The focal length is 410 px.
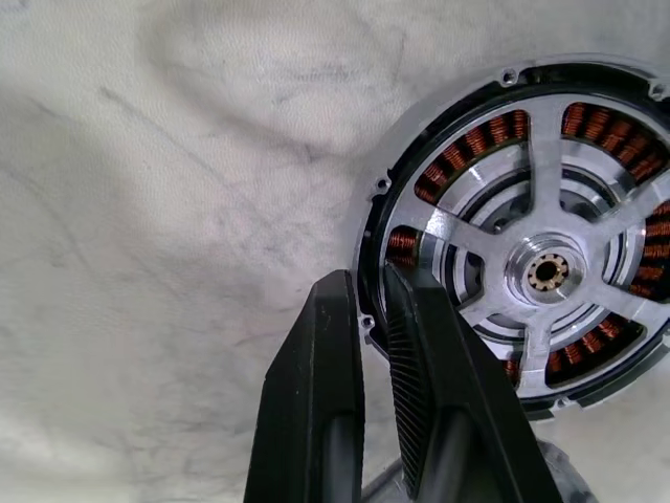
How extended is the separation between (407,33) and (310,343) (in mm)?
102

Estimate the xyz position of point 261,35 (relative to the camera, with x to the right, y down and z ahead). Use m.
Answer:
(-0.020, -0.063, 0.119)

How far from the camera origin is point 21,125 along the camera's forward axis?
11.8cm

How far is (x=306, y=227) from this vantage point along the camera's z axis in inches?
5.39

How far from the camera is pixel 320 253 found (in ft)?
0.458

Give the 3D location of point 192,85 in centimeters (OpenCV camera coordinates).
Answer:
(-4.1, -4.8, 12.1)

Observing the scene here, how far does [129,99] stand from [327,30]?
0.061m

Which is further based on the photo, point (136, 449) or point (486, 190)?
point (136, 449)

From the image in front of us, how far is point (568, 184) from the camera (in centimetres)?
11.7

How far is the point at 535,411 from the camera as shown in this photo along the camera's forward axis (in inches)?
5.22

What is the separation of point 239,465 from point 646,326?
150 millimetres

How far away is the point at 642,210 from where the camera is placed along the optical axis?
115 millimetres

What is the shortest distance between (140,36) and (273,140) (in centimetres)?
4.6

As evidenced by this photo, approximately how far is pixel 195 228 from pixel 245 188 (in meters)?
0.021

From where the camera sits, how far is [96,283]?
13.3cm

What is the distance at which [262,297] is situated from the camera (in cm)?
14.2

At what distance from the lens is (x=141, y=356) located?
0.142 metres

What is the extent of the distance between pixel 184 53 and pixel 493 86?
8.6 cm

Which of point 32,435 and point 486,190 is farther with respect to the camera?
point 32,435

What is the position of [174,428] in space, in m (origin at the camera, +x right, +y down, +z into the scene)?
(-0.058, 0.066, 0.151)

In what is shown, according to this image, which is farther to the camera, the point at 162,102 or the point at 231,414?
the point at 231,414
